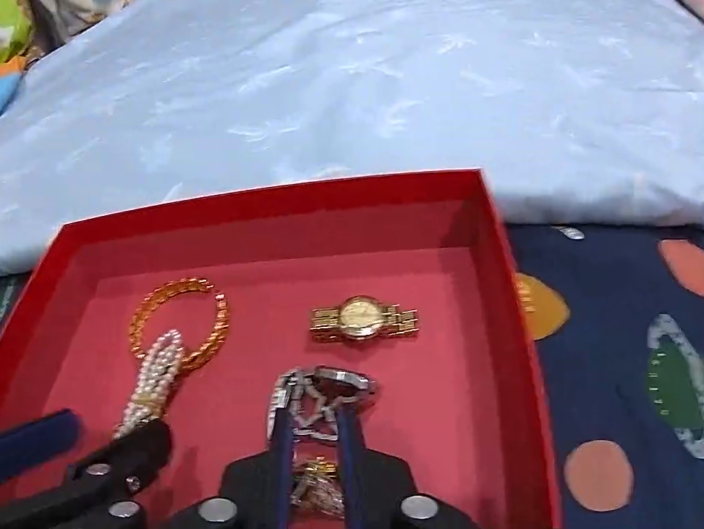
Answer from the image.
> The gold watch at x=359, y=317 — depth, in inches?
The gold watch at x=359, y=317 sits about 7.8 inches away.
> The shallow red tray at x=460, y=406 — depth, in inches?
The shallow red tray at x=460, y=406 sits about 6.9 inches away.
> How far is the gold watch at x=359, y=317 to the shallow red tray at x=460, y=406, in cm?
Approximately 5.9 centimeters.
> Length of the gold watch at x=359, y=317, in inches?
Best guess, 1.9 inches.
